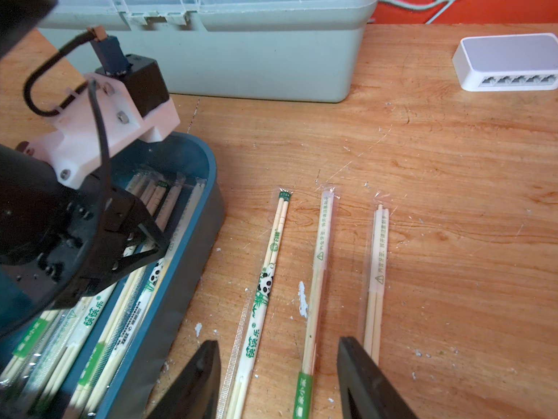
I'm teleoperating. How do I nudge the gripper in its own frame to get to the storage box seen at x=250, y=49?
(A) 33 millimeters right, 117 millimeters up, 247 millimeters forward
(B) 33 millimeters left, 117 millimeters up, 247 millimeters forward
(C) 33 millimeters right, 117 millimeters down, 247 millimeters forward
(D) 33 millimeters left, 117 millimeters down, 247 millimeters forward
B
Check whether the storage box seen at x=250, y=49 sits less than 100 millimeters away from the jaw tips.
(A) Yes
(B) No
B
